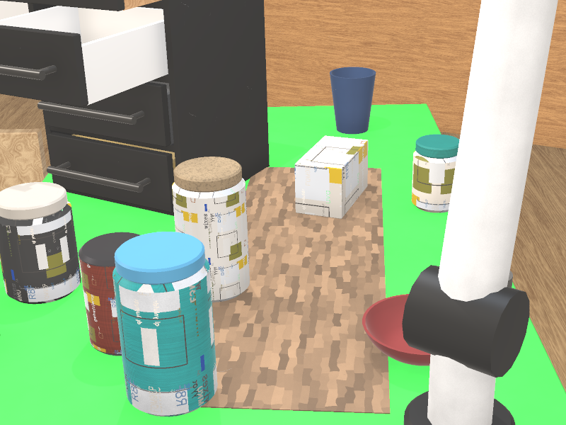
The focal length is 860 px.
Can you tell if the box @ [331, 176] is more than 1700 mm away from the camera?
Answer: no
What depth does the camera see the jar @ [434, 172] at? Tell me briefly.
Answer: 1176 mm, roughly.
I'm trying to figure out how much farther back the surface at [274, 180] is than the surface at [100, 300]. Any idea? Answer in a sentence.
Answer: The surface at [274, 180] is 468 mm farther back.
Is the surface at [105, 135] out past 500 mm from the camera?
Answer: yes
